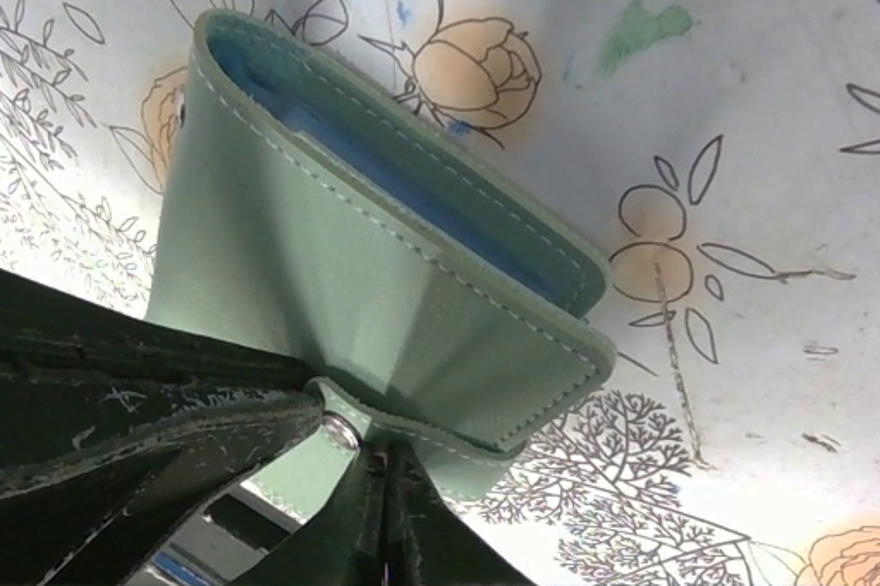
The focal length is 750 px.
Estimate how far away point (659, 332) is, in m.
0.12
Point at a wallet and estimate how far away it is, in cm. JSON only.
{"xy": [361, 256], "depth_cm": 11.4}
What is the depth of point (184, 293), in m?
0.15
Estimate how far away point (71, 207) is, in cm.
17.5
